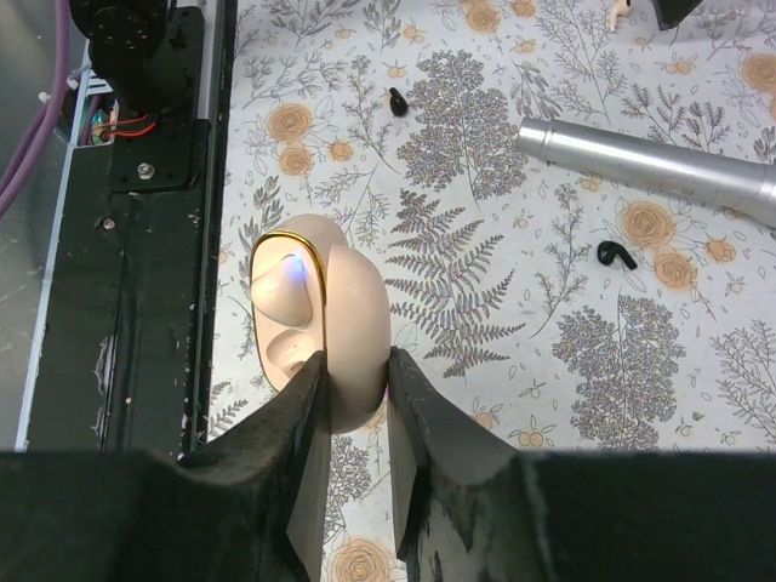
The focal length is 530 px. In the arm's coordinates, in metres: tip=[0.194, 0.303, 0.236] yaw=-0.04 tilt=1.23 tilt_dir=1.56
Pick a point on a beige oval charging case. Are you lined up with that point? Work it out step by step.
Beige oval charging case: pixel (319, 296)
Spot straight below the gripper: (358, 361)
Error right in the picture: about -0.009 m
Error up in the picture: about 0.013 m
Picture right, in the arm's axes = (cos(yaw), sin(yaw)) = (cos(-0.04), sin(-0.04)) = (0.999, -0.040)
Picture up, in the arm's axes = (-sin(yaw), cos(yaw)) = (0.040, 0.999)
Move = error right * picture right + error up * picture up = -0.009 * (0.999, -0.040) + 0.013 * (0.040, 0.999) = (-0.008, 0.013) m
Target = tip + move = (0.194, 0.303) + (-0.008, 0.013) = (0.186, 0.316) m
Distance to move = sqrt((-0.008)^2 + 0.013^2) = 0.015 m
Lined up (within 0.02 m)? 0.015 < 0.02, so yes
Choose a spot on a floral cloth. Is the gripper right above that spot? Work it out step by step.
Floral cloth: pixel (718, 338)
Spot straight below the gripper: (358, 361)
Error right in the picture: about 0.236 m
Error up in the picture: about 0.066 m
Picture right, in the arm's axes = (cos(yaw), sin(yaw)) = (cos(-0.04), sin(-0.04)) = (0.999, -0.040)
Picture up, in the arm's axes = (-sin(yaw), cos(yaw)) = (0.040, 0.999)
Move = error right * picture right + error up * picture up = 0.236 * (0.999, -0.040) + 0.066 * (0.040, 0.999) = (0.238, 0.056) m
Target = tip + move = (0.194, 0.303) + (0.238, 0.056) = (0.432, 0.359) m
Distance to move = sqrt(0.238^2 + 0.056^2) = 0.244 m
Lined up (within 0.02 m)? 0.244 >= 0.02, so no
